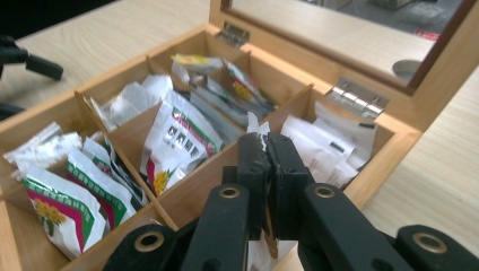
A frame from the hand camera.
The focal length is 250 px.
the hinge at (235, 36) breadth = 1.7 centimeters
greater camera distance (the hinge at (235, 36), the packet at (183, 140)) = the hinge
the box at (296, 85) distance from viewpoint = 20.0 centimeters
